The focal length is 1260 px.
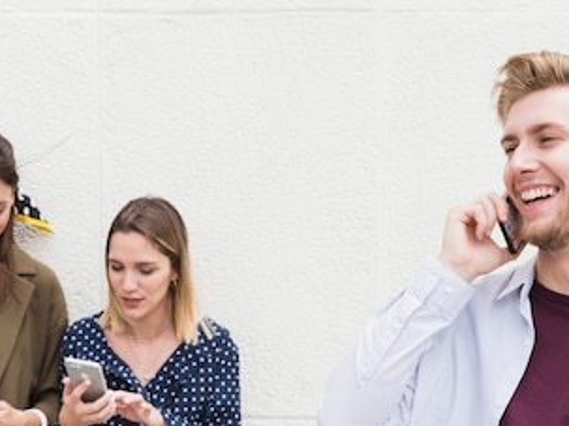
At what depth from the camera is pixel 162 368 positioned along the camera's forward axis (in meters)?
3.93

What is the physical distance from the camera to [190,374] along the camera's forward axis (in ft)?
12.9

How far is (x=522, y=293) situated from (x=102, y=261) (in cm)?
185

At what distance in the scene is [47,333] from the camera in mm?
4061

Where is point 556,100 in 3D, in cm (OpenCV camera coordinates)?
(61, -25, 288)

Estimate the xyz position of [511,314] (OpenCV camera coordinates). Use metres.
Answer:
(0.52, 0.24, 2.95)

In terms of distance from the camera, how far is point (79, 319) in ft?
13.7

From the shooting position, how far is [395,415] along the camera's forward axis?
3.00 m

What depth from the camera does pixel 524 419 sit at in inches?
111

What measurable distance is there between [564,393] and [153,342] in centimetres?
159

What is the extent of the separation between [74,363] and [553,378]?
4.66ft

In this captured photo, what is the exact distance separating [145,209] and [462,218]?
4.47 feet

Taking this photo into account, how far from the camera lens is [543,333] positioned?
2.91 meters

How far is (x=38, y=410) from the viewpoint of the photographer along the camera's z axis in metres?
3.90

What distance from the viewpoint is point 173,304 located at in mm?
4064

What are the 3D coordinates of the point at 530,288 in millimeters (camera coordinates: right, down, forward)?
(570, 175, 2963)
